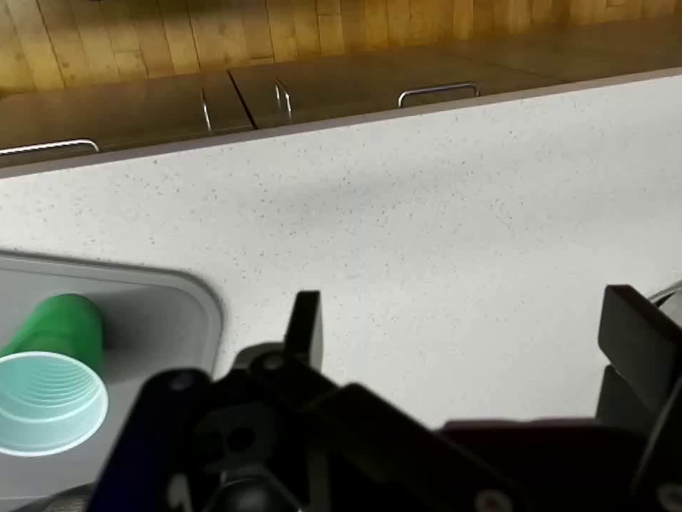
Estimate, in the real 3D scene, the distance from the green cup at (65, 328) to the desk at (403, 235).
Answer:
31.9 centimetres
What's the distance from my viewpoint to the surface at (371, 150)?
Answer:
49.6 centimetres
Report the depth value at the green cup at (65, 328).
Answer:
42.2 centimetres
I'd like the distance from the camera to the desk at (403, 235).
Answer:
54.4 centimetres
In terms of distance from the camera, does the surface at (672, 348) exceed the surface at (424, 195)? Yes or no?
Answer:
No
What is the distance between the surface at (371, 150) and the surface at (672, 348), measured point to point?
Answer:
40.0 centimetres
